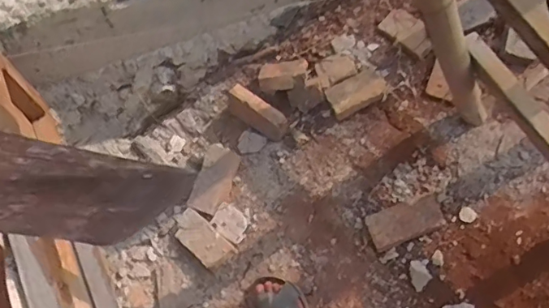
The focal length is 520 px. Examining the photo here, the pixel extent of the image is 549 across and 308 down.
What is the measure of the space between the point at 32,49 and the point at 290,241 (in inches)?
28.22

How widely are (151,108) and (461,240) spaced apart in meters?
0.81

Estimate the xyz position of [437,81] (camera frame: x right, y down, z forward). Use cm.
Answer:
(40.6, -18.1, 130.8)

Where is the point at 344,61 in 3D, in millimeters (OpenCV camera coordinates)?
(181, -239, 1349)

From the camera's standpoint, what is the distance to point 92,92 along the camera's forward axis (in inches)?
49.35

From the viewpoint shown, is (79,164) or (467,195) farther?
(467,195)

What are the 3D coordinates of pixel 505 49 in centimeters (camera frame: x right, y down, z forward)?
(55.2, -24.9, 125.3)

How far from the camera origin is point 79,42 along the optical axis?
1.14 meters

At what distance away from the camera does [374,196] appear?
4.200ft

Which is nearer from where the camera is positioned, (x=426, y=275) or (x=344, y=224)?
(x=426, y=275)

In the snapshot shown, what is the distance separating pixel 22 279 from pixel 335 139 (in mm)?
811

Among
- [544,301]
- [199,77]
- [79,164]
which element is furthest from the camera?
[199,77]

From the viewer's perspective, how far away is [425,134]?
1.25m

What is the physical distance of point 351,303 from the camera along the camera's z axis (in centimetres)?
120.3

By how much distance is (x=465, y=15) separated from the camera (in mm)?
1390

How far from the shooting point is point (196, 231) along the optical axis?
4.197ft

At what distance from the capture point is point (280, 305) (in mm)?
1200

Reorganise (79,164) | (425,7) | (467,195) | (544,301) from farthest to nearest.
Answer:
(467,195) → (544,301) → (425,7) → (79,164)

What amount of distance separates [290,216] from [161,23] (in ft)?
1.79

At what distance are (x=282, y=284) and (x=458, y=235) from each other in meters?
0.41

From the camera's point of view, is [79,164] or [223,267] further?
[223,267]

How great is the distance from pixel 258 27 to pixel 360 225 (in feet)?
1.92

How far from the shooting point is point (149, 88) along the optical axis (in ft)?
4.42
